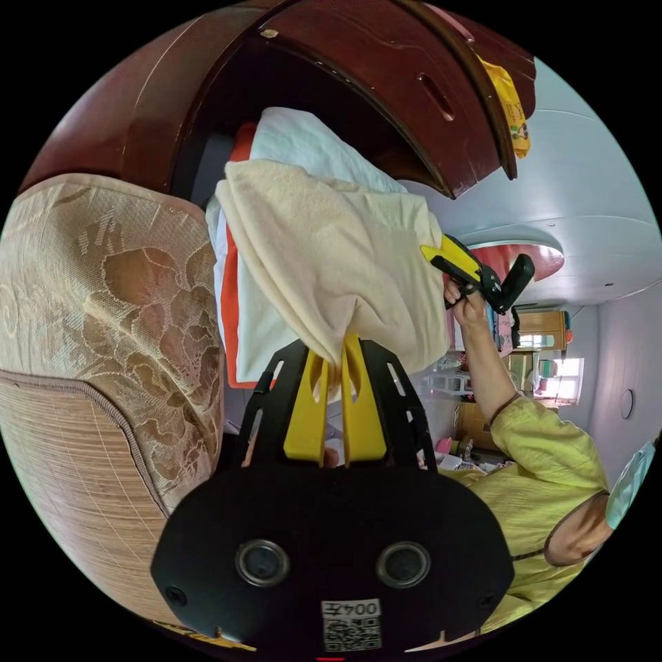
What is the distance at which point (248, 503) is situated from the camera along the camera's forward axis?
1.56 inches

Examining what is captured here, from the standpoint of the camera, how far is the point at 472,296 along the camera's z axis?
0.805ft

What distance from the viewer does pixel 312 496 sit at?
44 millimetres

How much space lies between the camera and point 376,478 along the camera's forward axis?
48mm

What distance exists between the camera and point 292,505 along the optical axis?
4.1 centimetres

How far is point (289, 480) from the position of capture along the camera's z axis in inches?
1.87

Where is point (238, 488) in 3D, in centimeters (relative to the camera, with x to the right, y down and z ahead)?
(-2.9, 4.5, 4.3)

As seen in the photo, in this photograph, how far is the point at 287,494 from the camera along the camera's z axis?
4.4 centimetres

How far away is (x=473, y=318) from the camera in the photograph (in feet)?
0.895

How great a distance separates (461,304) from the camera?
0.279 metres
